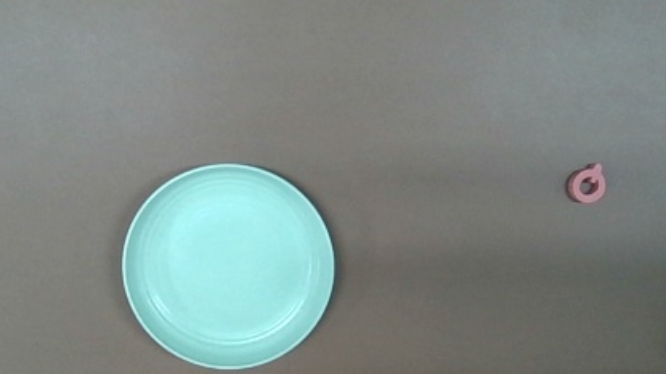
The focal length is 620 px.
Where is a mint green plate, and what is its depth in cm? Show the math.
Location: (228, 251)
Opposite edges: (122, 266), (333, 266)
Size in the image = 333 - 122 = 211 px
Physical size ≈ 19.9 cm
Distance from the camera = focal length × physical size / size in the image = 620 × 19.9 / 211 = 58.5 cm
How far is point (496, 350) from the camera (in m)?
0.631
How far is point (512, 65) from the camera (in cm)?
58.4
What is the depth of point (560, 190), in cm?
60.5
